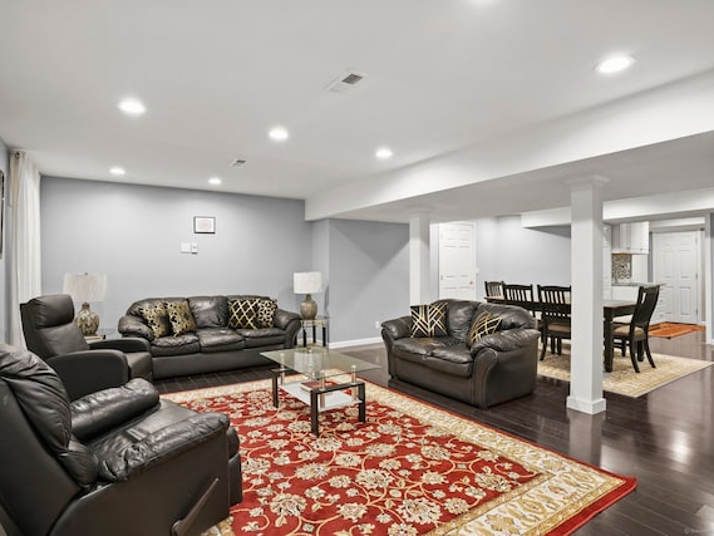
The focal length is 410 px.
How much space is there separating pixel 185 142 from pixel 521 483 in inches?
151

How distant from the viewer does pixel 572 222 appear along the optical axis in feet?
12.5

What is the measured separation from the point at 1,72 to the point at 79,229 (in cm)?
324

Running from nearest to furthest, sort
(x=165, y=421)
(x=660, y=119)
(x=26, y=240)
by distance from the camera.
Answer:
(x=165, y=421) < (x=660, y=119) < (x=26, y=240)

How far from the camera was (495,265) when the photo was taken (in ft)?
29.5

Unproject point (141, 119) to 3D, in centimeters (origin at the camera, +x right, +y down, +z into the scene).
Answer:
(-173, -118, 326)

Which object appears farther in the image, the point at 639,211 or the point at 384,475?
the point at 639,211

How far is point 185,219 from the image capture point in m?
5.99

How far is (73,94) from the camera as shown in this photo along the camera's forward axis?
279 centimetres

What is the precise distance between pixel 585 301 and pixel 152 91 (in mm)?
3813

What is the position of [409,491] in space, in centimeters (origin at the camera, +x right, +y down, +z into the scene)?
(30, 127, 234)

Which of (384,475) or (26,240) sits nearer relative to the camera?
(384,475)

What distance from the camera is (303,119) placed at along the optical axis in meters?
3.32

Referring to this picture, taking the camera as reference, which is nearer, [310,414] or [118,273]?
[310,414]

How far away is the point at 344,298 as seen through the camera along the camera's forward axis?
6.82m

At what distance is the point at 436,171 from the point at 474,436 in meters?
2.64

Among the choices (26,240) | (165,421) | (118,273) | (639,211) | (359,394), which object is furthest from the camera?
(639,211)

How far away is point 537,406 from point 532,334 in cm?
67

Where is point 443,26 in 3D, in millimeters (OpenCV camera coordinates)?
(427, -1192, 2052)

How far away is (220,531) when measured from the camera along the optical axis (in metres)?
1.98

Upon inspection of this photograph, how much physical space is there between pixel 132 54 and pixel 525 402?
411cm

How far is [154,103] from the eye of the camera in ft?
9.68

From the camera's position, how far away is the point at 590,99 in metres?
2.91
